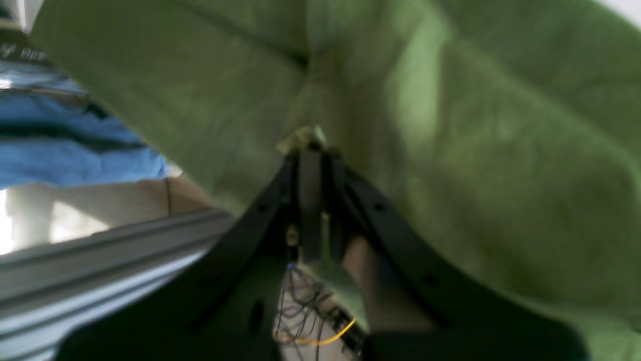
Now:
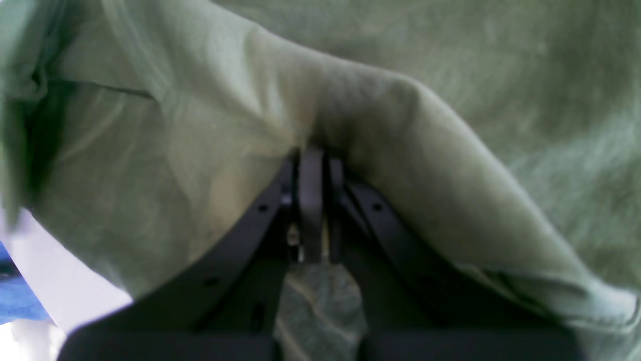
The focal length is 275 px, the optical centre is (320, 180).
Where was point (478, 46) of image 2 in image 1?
out of view
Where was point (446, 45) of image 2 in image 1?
out of view
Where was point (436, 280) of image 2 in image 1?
on the gripper
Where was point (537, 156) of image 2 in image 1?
out of view
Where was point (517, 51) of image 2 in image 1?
out of view
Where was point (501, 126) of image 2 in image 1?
out of view
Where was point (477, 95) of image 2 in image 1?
out of view
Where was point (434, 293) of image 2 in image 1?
on the gripper
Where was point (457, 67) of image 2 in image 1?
out of view
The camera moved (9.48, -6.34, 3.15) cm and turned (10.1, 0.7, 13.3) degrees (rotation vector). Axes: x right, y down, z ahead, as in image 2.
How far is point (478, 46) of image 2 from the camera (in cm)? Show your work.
Match in image 1: out of view, so can't triangulate
Depth by eye ≈ 11.1 cm
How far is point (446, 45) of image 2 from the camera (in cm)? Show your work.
Match in image 1: out of view, so can't triangulate
Depth by eye ≈ 11.2 cm
